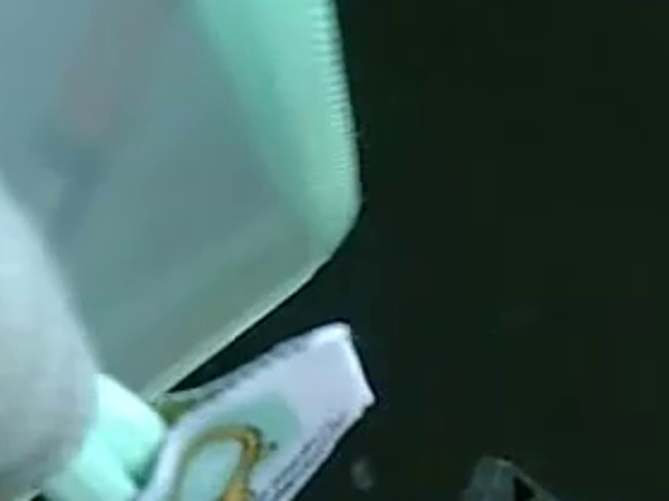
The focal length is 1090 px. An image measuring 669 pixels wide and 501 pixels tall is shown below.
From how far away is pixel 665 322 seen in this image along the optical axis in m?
0.288

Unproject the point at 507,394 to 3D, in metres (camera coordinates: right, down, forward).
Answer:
(0.042, 0.036, 0.276)

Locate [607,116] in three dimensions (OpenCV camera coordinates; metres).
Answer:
(0.074, -0.036, 0.314)

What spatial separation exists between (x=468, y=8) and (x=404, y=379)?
0.115m

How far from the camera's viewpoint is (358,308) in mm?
283

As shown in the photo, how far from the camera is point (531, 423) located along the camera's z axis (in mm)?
273

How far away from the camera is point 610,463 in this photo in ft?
0.886

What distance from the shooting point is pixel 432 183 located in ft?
0.984

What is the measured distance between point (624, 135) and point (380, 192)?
0.226 ft

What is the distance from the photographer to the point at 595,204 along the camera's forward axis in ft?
0.989

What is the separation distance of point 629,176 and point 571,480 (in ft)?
0.285

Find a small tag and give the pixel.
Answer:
(236, 459)

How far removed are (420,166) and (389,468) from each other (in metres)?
0.085

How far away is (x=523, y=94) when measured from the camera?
1.033 feet

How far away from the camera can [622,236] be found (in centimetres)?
29.8
